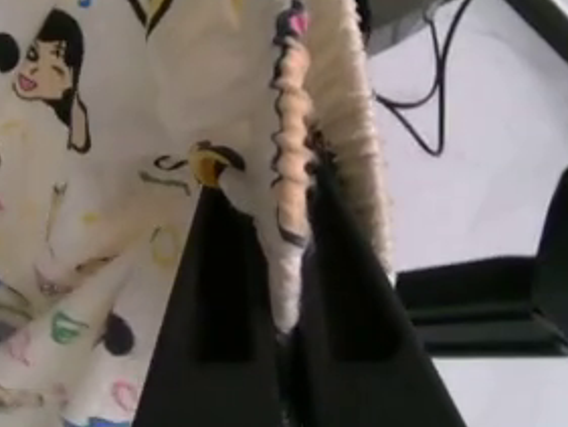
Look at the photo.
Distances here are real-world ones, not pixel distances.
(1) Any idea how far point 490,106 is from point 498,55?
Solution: A straight line from point 490,106 to point 498,55 would be 0.17 meters long.
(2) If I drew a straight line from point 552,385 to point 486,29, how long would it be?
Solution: The 3D distance between point 552,385 and point 486,29 comes to 0.90 meters.
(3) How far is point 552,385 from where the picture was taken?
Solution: The distance between the lens and point 552,385 is 1.41 meters.
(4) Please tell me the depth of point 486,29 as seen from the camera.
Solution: The z-distance from the camera to point 486,29 is 1.77 meters.
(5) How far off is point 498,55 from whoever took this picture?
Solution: The camera is separated from point 498,55 by 1.76 meters.
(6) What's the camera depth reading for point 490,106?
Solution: In camera coordinates, point 490,106 has a depth of 1.69 meters.
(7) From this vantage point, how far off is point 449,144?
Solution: Point 449,144 is at a depth of 1.56 meters.
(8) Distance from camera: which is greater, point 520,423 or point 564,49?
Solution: Of point 520,423 and point 564,49, the camera is farther from point 564,49.
